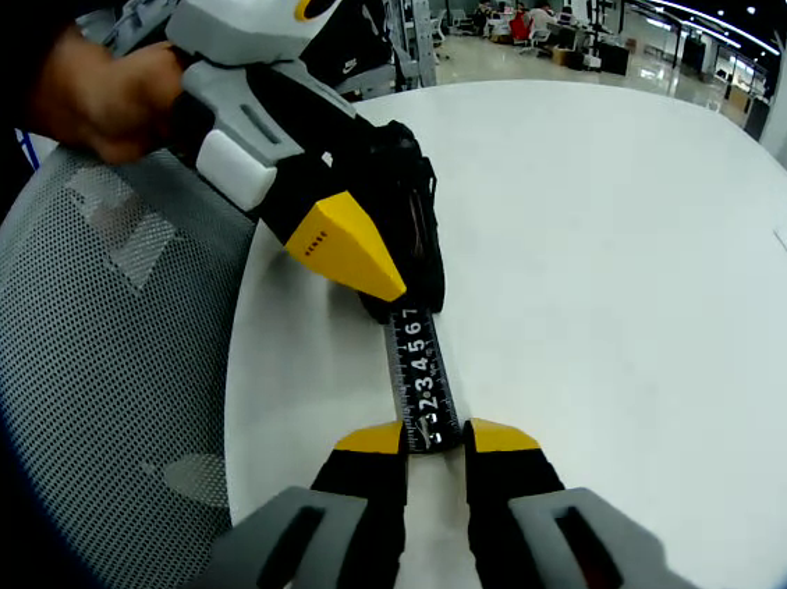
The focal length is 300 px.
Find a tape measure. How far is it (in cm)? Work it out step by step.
Position in the image: (421, 385)
Edge pixels: (393, 387), (444, 374)
Apparent size = √((444 - 393)² + (387 - 374)²) = 53 px
Actual size ≈ 2.3 cm
Distance = focal length · actual size / apparent size = 300 · 2.3 / 53 = 13.0 cm
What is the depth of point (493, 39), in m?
3.694
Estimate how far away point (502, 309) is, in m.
0.157
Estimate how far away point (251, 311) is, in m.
0.172
